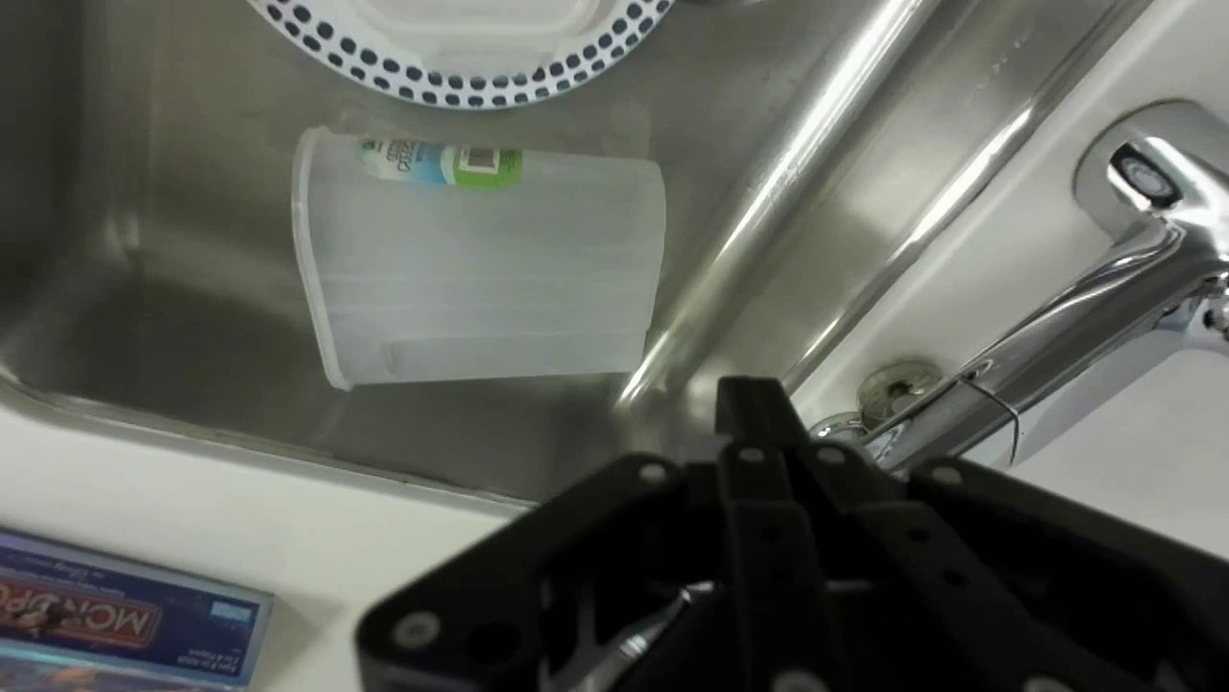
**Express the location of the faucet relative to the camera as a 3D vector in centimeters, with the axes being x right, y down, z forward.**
(17.7, -1.7, 25.4)

